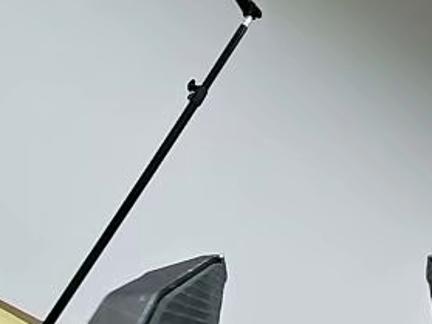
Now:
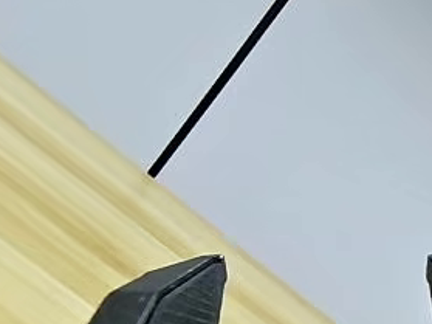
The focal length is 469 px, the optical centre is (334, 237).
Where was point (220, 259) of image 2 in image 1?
on the gripper
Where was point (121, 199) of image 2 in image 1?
out of view
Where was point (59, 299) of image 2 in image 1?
out of view
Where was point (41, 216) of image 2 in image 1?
out of view
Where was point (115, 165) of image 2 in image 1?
out of view
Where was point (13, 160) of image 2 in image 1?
out of view
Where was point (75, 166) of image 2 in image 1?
out of view
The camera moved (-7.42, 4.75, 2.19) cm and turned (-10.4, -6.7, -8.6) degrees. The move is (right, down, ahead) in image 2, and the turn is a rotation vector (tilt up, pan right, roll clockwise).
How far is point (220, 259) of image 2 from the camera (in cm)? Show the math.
Same point in image 1: it moves with the camera, so can't triangulate
Depth ≈ 10.2 cm
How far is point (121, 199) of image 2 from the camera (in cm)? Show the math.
Same point in image 1: out of view, so can't triangulate
Depth ≈ 62.5 cm
